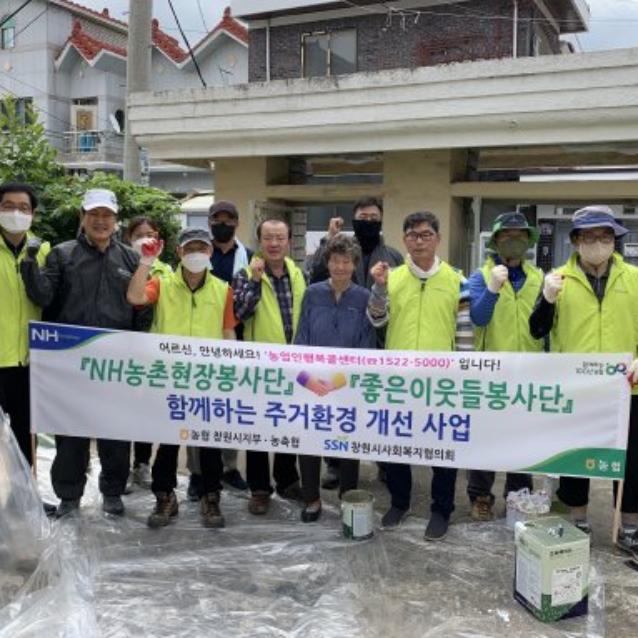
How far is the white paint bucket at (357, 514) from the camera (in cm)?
381.2
